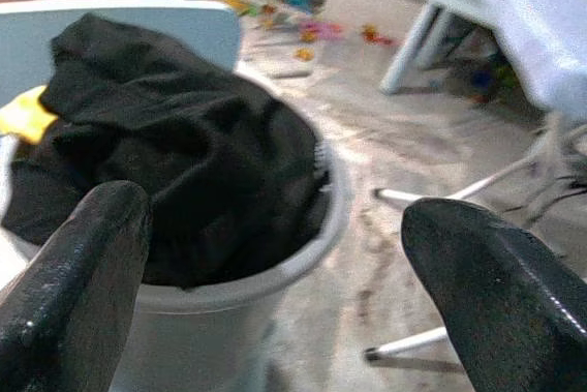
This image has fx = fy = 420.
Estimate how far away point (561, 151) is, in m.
0.882
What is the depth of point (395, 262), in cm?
110.6
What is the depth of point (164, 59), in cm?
33.6
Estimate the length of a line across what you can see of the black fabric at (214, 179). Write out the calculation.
Real size ≈ 22.6 cm
Opposite edges: (54, 123), (322, 217)
Size in pixels = √((322 − 54)² + (217 − 123)²) = 284 px
